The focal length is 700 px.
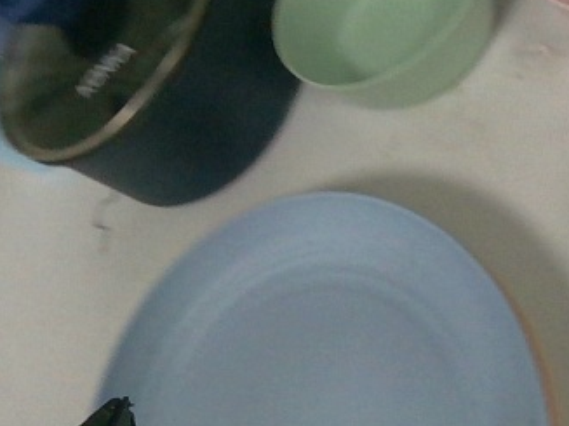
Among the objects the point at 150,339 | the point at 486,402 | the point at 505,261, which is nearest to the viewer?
the point at 486,402

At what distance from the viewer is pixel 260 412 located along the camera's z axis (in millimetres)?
331

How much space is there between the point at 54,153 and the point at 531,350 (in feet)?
0.846

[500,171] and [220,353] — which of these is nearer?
[500,171]

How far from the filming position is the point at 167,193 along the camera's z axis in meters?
0.411

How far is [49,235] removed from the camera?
1.651 ft

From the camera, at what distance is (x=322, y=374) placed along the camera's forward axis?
0.321 metres

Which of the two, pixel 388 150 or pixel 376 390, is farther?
pixel 388 150

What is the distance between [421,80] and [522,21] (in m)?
0.062

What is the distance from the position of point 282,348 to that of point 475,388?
0.102 meters

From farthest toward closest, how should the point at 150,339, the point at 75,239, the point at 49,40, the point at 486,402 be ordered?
the point at 75,239
the point at 49,40
the point at 150,339
the point at 486,402

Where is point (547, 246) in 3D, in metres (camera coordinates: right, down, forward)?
(0.114, 0.014, 0.293)

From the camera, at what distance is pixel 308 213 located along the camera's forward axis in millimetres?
328

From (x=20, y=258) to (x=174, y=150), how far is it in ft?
0.669

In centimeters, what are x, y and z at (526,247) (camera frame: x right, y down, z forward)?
(10.7, 1.5, 29.9)

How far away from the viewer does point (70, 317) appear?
0.459 m

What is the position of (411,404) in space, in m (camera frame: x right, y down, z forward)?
(0.054, 0.082, 0.290)

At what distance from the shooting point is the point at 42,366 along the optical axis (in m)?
0.458

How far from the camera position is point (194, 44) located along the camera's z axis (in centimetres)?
34.6

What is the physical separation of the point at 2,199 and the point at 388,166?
1.110 feet

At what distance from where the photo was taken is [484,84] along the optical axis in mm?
340

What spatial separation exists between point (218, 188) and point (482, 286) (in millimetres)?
199

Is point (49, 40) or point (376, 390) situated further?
point (49, 40)
